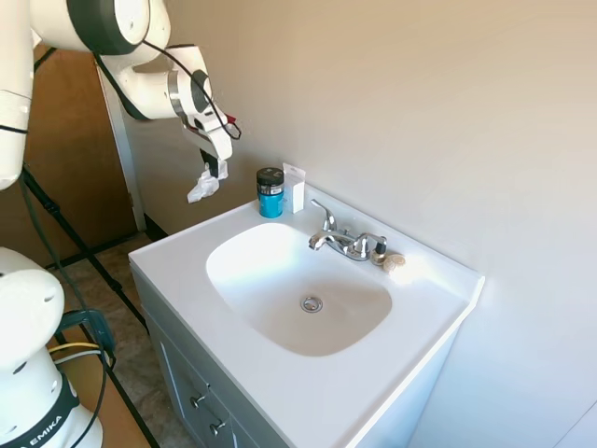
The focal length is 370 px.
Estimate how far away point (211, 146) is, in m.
0.901
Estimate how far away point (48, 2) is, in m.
0.355
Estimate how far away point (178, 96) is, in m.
0.749
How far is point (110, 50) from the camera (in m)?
0.404
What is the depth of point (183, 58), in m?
0.778
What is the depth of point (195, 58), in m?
0.799
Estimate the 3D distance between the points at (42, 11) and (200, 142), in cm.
58.3
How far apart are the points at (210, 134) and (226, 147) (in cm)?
5.0
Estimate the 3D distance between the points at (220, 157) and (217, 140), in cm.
4.2
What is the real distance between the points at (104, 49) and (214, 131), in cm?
47.5
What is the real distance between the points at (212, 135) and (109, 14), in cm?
49.8
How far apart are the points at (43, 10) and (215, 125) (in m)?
0.502
